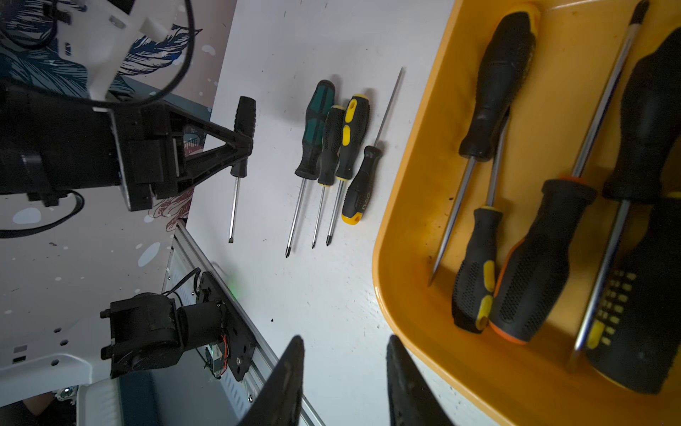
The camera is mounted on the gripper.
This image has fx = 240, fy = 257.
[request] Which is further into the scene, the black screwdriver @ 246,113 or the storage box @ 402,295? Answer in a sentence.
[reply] Given the black screwdriver @ 246,113 and the storage box @ 402,295, the farther one from the lens is the black screwdriver.
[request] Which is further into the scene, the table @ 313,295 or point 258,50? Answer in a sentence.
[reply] Given the table @ 313,295 and point 258,50, the farther one from the lens is point 258,50.
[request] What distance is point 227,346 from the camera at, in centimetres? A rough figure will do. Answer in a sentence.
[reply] Seen from the camera, point 227,346 lies at a depth of 37cm.
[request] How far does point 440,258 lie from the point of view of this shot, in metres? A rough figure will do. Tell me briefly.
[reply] In this image, the depth of point 440,258 is roughly 0.19m.
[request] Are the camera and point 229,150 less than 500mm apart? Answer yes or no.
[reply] Yes
